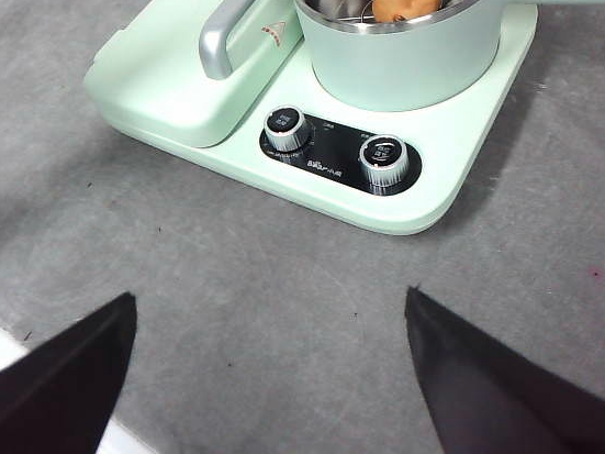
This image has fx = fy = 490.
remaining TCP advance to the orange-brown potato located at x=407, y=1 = 10.9 inches
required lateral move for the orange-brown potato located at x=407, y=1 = right
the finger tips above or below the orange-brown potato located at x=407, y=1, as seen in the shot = below
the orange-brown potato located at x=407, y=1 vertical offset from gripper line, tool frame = 2.7 inches up
